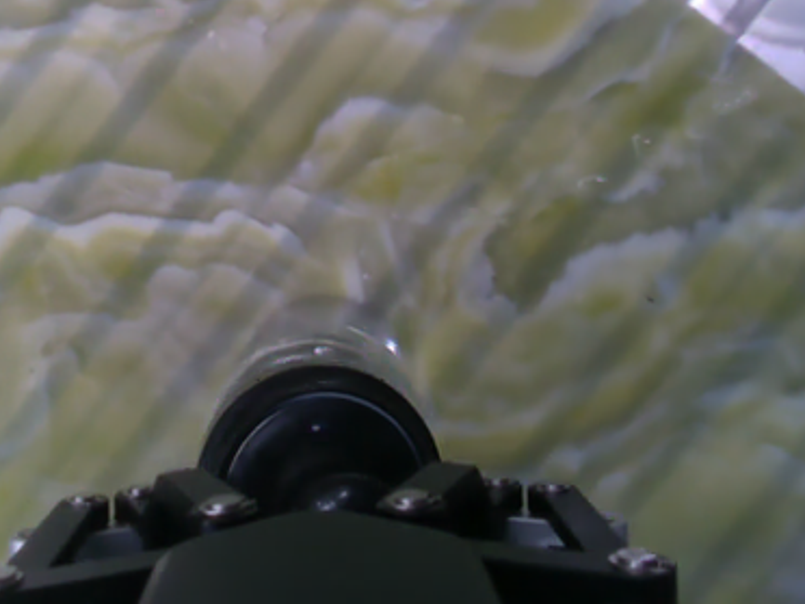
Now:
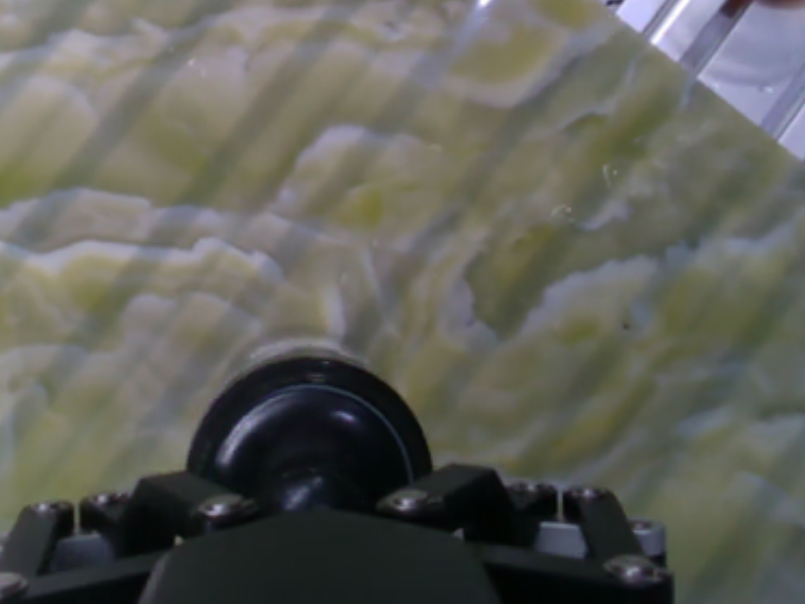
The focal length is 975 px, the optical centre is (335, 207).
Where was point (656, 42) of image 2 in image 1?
[696, 3]
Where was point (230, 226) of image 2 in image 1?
[250, 199]
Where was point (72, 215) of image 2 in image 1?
[97, 188]
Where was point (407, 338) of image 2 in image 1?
[426, 309]
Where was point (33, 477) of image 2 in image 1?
[67, 436]
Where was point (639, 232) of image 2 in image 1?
[668, 204]
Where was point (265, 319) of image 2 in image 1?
[285, 290]
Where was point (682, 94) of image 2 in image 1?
[721, 59]
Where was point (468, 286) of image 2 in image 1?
[488, 259]
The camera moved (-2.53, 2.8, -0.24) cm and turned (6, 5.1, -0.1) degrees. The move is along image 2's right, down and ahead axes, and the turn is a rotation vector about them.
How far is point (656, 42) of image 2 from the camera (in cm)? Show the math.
In image 1: (696, 3)
Lens distortion: small
Corrected for the turn = (696, 3) rotated by (-6, -5.1, 0.1) degrees = (596, 112)
Shift in y = 112 - 42 = 70 px
Pixels from centre = 112 - 207 = -95 px
Depth = (focal length × move down - pixels from centre × move ahead) / shift = (975 × 2.8 - (-95) × (-0.24)) / 70 = (2730 - 22.8) / 70 = 2707.2 / 70 = 38.7 cm
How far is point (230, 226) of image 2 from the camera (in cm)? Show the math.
In image 1: (250, 199)
Lens distortion: small
Corrected for the turn = (250, 199) rotated by (-6, -5.1, 0.1) degrees = (161, 302)
Shift in y = 302 - 226 = 76 px
Pixels from centre = 302 - 207 = 95 px
Depth = (focal length × move down - pixels from centre × move ahead) / shift = (975 × 2.8 - 95 × (-0.24)) / 76 = (2730 - (-22.8)) / 76 = 2752.8 / 76 = 36.2 cm
